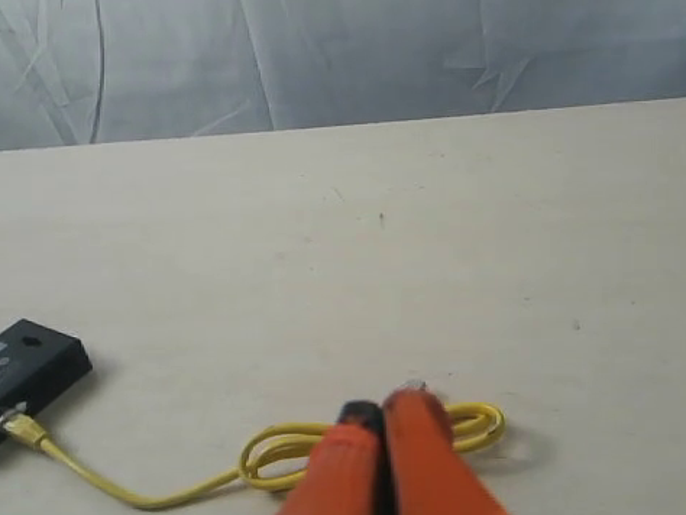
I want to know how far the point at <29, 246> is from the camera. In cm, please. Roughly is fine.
Approx. 57 cm

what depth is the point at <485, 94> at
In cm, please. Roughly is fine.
Approx. 76 cm

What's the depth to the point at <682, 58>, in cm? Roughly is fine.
Approx. 70 cm

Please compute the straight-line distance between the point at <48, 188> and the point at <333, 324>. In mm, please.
Approx. 360 mm

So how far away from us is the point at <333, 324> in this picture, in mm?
Approx. 430 mm

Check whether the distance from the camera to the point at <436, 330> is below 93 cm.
Yes

